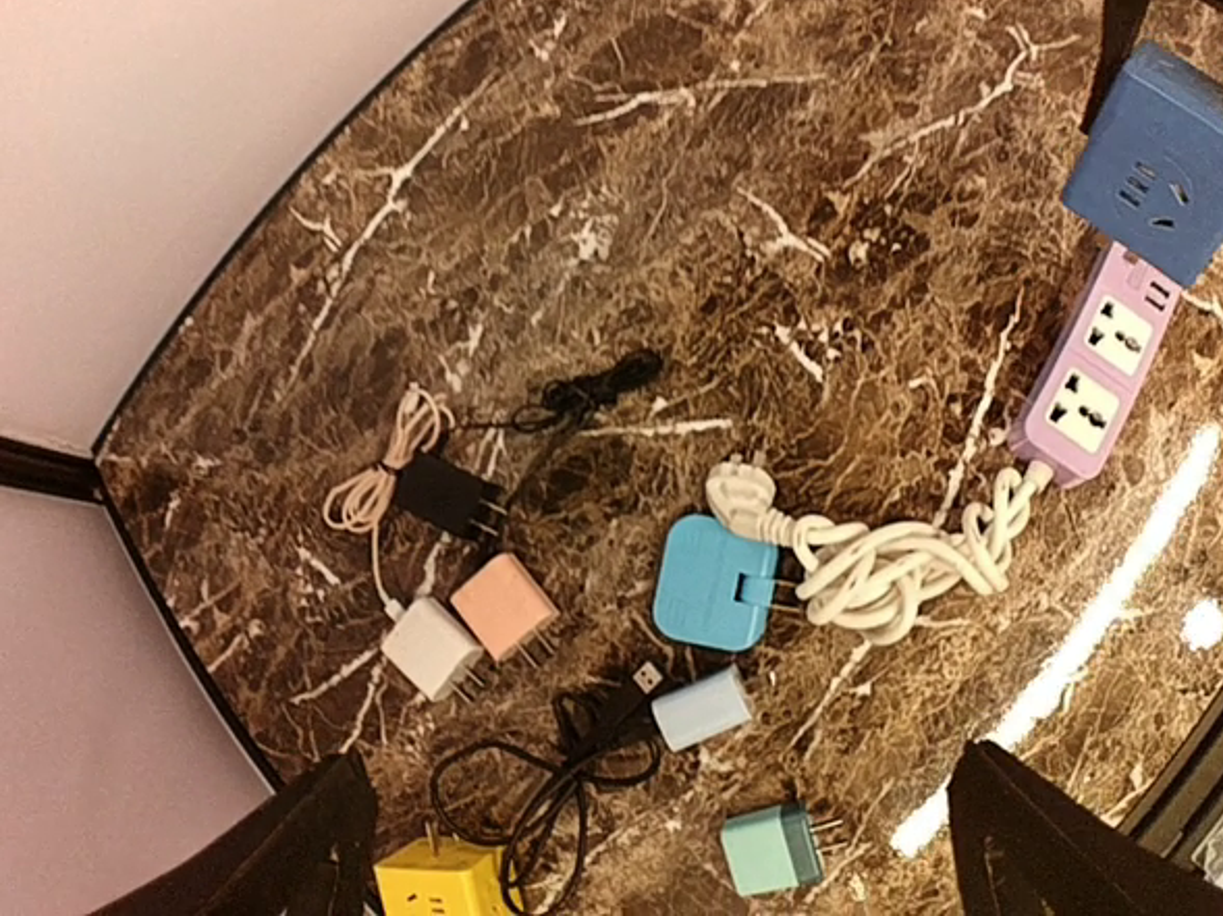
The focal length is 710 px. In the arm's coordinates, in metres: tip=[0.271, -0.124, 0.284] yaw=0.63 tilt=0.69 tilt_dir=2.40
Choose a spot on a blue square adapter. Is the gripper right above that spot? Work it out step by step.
Blue square adapter: pixel (1174, 163)
Where the gripper would land: (751, 656)
Error right in the picture: about 0.158 m
Error up in the picture: about 0.151 m
Picture right, in the arm's axes = (cos(yaw), sin(yaw)) = (cos(0.63), sin(0.63)) = (0.808, 0.589)
Picture up, in the arm's axes = (-sin(yaw), cos(yaw)) = (-0.589, 0.808)
Move = error right * picture right + error up * picture up = 0.158 * (0.808, 0.589) + 0.151 * (-0.589, 0.808) = (0.039, 0.215) m
Target = tip + move = (0.271, -0.124) + (0.039, 0.215) = (0.310, 0.091) m
Distance to move = sqrt(0.039^2 + 0.215^2) = 0.219 m
Lined up (within 0.02 m)? 0.219 >= 0.02, so no
